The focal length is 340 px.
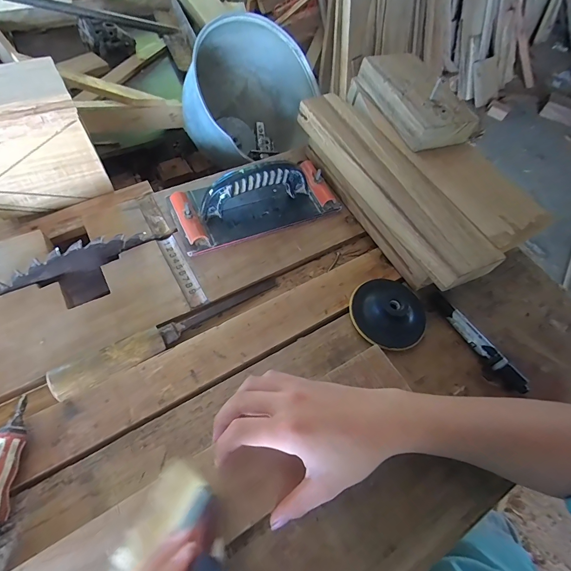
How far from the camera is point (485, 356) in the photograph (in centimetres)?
38.5

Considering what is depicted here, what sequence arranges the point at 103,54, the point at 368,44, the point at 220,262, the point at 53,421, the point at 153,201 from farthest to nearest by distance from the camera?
the point at 368,44 > the point at 103,54 > the point at 153,201 > the point at 220,262 > the point at 53,421

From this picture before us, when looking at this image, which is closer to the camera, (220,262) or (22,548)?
(22,548)

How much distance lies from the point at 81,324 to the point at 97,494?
167mm

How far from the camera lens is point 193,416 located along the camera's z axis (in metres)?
0.33

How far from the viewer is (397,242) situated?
0.42 meters

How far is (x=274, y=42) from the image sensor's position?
22.58 inches

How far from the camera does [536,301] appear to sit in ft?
1.47

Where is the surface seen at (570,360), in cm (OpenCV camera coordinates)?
(33.7, 8.8, 40.7)

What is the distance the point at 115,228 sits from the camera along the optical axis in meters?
0.42

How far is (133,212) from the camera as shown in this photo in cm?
43.9

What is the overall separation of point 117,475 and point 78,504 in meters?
0.03

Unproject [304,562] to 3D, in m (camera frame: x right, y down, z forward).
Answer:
(0.015, 0.229, 0.284)

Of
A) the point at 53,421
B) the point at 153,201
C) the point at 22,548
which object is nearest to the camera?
the point at 22,548

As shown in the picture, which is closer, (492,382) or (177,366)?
(177,366)

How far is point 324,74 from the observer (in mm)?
2090

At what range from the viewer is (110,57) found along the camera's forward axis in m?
0.76

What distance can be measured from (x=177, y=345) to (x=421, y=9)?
2.79 meters

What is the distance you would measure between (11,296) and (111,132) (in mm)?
354

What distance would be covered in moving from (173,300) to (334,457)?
0.24m

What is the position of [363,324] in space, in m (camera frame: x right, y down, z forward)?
(0.088, 0.044, 0.383)

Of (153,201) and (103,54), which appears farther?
(103,54)

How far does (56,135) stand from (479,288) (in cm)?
54.6
